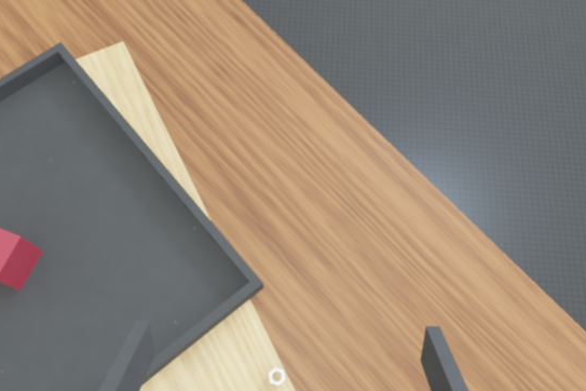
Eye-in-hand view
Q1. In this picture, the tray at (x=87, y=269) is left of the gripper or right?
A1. left

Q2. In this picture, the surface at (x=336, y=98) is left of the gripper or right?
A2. right

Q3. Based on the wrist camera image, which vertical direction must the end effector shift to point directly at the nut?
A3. down

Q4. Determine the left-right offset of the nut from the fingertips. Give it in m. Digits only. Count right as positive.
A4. -0.007

